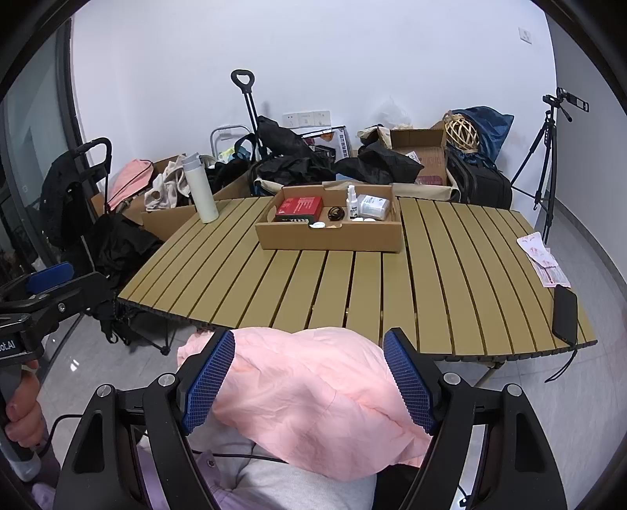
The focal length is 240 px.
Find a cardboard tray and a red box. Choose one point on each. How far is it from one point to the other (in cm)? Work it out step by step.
Cardboard tray: pixel (349, 236), depth ≈ 48.3 cm
Red box: pixel (303, 209), depth ≈ 60.5 cm
Gap across the image ≈ 12.7 cm
Depth gap = 60.5 − 48.3 = 12.2 cm
Straight-line distance = √(gap across the image² + depth gap²) = √(12.7² + 12.2²) = 17.6 cm
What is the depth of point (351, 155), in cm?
109.5
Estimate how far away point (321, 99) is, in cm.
99.6
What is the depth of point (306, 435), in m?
0.193
